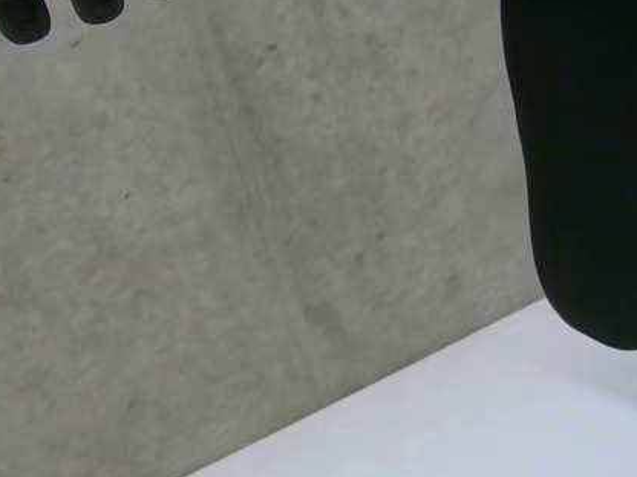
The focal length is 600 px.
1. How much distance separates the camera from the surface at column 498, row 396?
Along the camera's viewing axis, the surface at column 498, row 396 is 0.652 m out.
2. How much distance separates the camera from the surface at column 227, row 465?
Along the camera's viewing axis, the surface at column 227, row 465 is 0.680 m out.
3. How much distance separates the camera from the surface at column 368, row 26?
Along the camera's viewing axis, the surface at column 368, row 26 is 0.727 m out.
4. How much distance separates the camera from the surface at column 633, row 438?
Along the camera's viewing axis, the surface at column 633, row 438 is 0.531 m out.
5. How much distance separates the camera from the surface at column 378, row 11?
Along the camera's viewing axis, the surface at column 378, row 11 is 0.731 m out.
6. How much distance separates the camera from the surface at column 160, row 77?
Along the camera's viewing axis, the surface at column 160, row 77 is 0.639 m out.
